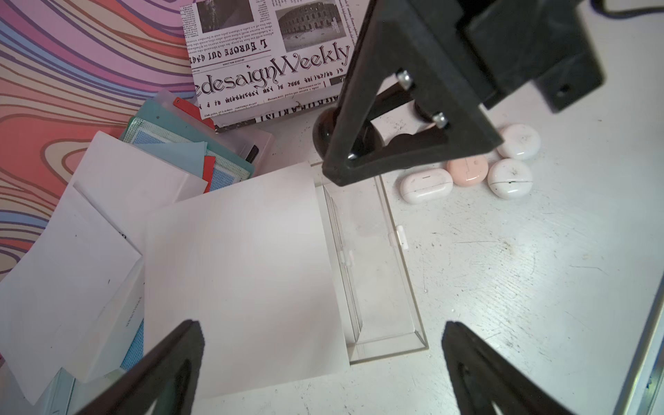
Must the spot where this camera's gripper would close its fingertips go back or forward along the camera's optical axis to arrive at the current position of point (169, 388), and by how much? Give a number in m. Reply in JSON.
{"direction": "back", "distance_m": 0.023}

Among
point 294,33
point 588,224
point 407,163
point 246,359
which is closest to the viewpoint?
point 407,163

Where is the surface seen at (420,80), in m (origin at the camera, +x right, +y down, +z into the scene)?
(0.031, -0.041, 0.083)

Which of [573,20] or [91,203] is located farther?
[91,203]

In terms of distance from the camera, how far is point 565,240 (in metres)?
0.28

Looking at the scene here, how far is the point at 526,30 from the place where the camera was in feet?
0.22

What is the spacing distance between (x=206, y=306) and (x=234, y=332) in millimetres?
33

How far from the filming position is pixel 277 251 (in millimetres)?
192

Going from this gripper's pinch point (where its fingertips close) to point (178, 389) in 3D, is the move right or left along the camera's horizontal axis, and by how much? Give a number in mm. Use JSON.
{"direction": "left", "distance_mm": 52}

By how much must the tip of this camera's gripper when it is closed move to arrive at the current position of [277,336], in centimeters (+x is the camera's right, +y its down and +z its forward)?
(-4.2, 4.4, 8.0)

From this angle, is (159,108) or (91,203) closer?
(91,203)

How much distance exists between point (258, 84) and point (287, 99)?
1.79 inches

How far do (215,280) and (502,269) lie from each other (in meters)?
0.32

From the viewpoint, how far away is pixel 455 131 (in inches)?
3.66

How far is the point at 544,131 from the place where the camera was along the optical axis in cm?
31.8

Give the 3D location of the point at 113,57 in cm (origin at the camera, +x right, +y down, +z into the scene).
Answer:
(-33.6, -20.9, 35.5)

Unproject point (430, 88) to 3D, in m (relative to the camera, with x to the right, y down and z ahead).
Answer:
(0.035, -0.039, 0.083)

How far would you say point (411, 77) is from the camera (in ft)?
0.28

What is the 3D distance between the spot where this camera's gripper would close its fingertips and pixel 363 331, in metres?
0.23

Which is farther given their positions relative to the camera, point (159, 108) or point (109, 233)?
point (159, 108)

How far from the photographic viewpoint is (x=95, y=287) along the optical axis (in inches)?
11.46

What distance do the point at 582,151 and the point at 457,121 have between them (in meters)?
0.35

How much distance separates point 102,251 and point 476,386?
1.346 feet

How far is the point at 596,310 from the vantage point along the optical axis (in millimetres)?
258

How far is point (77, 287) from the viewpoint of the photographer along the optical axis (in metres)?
0.29

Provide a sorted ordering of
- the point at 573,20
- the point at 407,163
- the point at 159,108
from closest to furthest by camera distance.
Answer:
the point at 573,20 → the point at 407,163 → the point at 159,108
